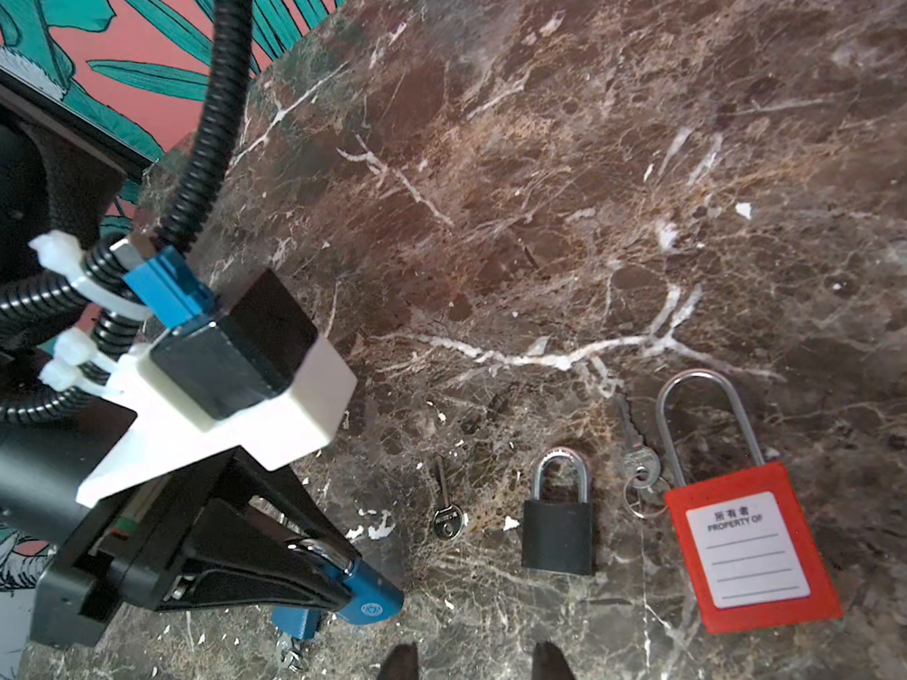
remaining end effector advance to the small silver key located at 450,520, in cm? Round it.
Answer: 13 cm
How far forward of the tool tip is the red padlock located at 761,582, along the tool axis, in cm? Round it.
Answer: 4 cm
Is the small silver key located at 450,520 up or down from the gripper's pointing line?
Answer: down
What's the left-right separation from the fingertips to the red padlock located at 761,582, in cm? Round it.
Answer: right 9 cm
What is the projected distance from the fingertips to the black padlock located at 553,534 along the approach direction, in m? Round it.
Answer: 0.09 m
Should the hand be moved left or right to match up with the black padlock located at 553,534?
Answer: right
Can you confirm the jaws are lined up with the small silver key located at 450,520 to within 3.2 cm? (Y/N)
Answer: N
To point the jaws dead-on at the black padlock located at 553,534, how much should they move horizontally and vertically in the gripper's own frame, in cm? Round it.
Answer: right 4 cm, then down 5 cm
